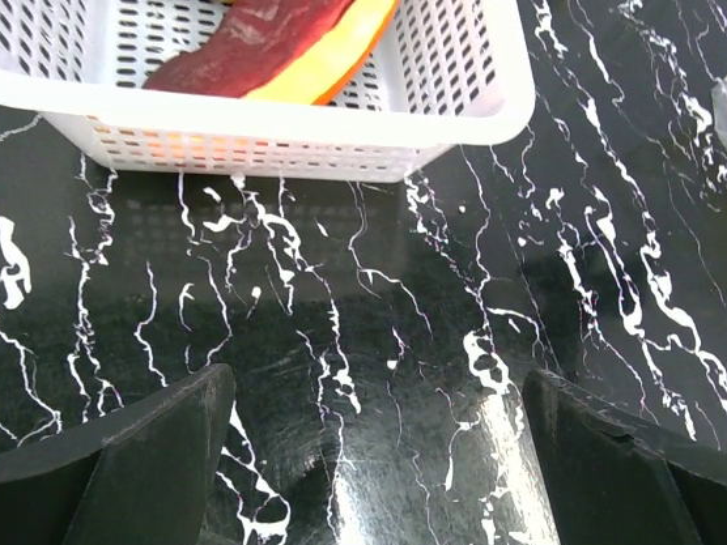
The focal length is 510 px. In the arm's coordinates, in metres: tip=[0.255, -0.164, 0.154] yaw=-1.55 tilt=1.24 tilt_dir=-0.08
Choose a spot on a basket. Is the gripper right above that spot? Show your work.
Basket: pixel (445, 81)
Where the gripper would land: (306, 443)
Gap right in the image ≈ 0.063 m
Gap up in the image ≈ 0.215 m
Image right, in the arm's axes = (cos(yaw), sin(yaw)) = (cos(-1.55), sin(-1.55)) = (0.021, -1.000)
Image up, in the arm's axes = (-sin(yaw), cos(yaw)) = (1.000, 0.021)
Move = gap right × image right + gap up × image up = 0.063 × (0.021, -1.000) + 0.215 × (1.000, 0.021) = (0.216, -0.058) m
Goal = tip + move = (0.255, -0.164) + (0.216, -0.058) = (0.471, -0.222) m
Length of the move = √(0.216² + (-0.058)²) = 0.224 m
Lined up (within 0.02 m)? 0.224 ≥ 0.02, so no
